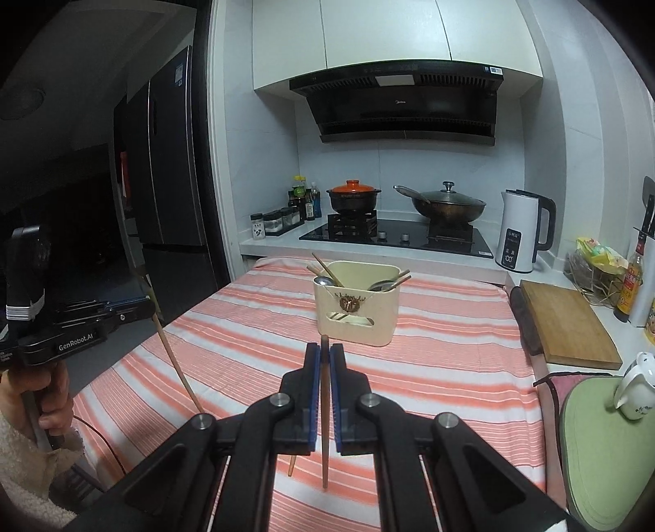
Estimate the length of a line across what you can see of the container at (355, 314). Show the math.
Physical size ≈ 16.2 cm
Edges: (314, 296), (397, 308)
Size in pixels = √((397 - 314)² + (308 - 296)²) = 84 px
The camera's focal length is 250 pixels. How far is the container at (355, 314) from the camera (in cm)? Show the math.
Distance = focal length × physical size / size in pixels = 250 × 16.2 / 84 = 48.2 cm
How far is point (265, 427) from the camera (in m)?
0.065
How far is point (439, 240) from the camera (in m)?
0.892
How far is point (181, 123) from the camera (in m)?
0.843
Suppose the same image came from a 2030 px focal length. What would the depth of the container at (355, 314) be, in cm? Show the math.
Distance = focal length × physical size / size in pixels = 2030 × 16.2 / 84 = 391.5 cm
